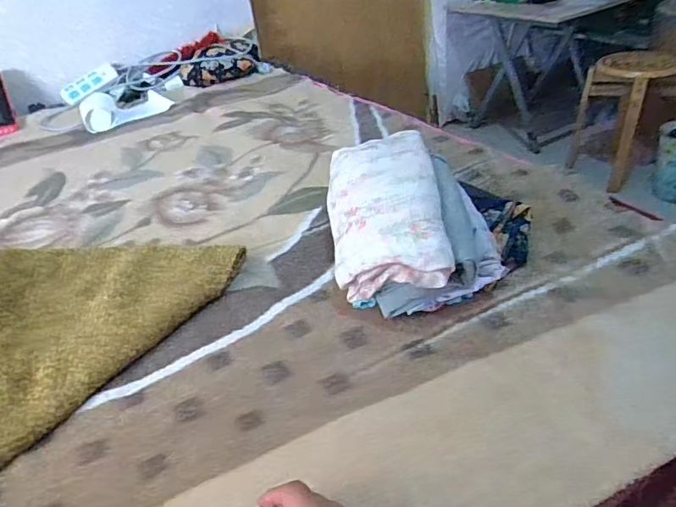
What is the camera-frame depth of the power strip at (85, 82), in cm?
160.8
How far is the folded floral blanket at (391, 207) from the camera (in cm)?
72.8
